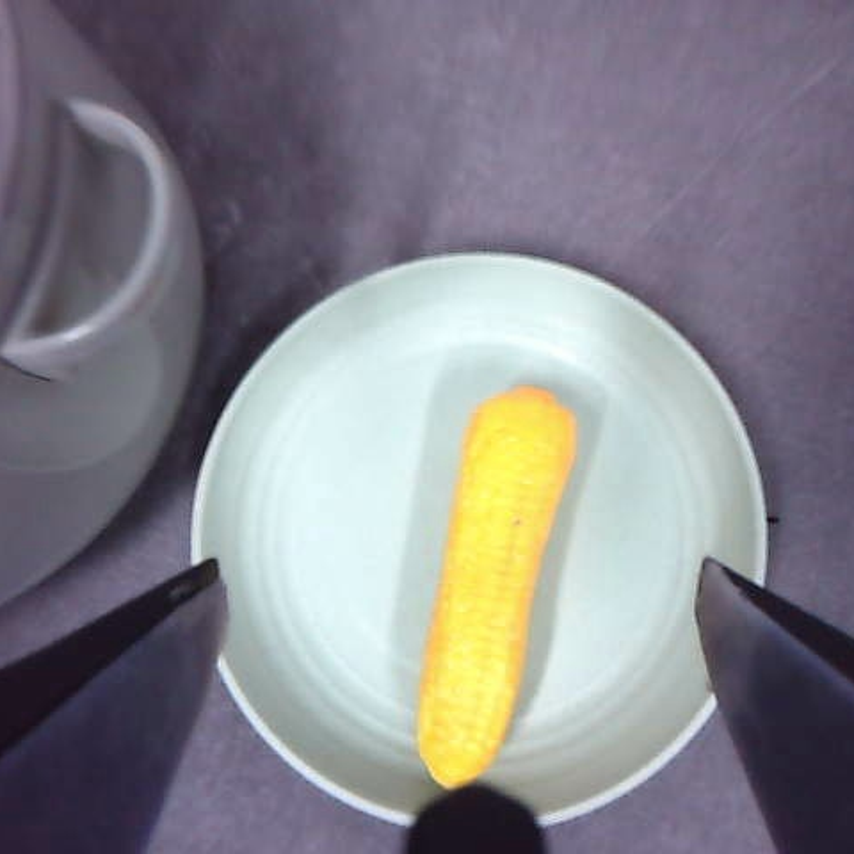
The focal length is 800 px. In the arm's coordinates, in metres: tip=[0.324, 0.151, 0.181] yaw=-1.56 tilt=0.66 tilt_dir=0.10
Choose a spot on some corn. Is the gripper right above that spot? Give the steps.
Corn: at (493, 579)
Where the gripper would land: (485, 620)
Offset right in the image ≈ 0.003 m
Offset up in the image ≈ 0.013 m
Image right, in the arm's axes = (cos(yaw), sin(yaw)) = (cos(-1.56), sin(-1.56)) = (0.011, -1.000)
Image up, in the arm's axes = (-sin(yaw), cos(yaw)) = (1.000, 0.011)
Move = offset right × image right + offset up × image up = 0.003 × (0.011, -1.000) + 0.013 × (1.000, 0.011) = (0.013, -0.003) m
Target = tip + move = (0.324, 0.151) + (0.013, -0.003) = (0.337, 0.148) m
Distance to move = √(0.013² + (-0.003)²) = 0.013 m
Lined up (within 0.02 m)? 0.013 < 0.02, so yes
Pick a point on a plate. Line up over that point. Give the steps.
Plate: at (324, 463)
Where the gripper would land: (485, 620)
Offset right in the image ≈ -0.064 m
Offset up in the image ≈ 0.062 m
Image right, in the arm's axes = (cos(yaw), sin(yaw)) = (cos(-1.56), sin(-1.56)) = (0.011, -1.000)
Image up, in the arm's axes = (-sin(yaw), cos(yaw)) = (1.000, 0.011)
Move = offset right × image right + offset up × image up = -0.064 × (0.011, -1.000) + 0.062 × (1.000, 0.011) = (0.061, 0.065) m
Target = tip + move = (0.324, 0.151) + (0.061, 0.065) = (0.385, 0.216) m
Distance to move = √(0.061² + 0.065²) = 0.089 m
Already lined up (within 0.02 m)? 0.089 ≥ 0.02, so no
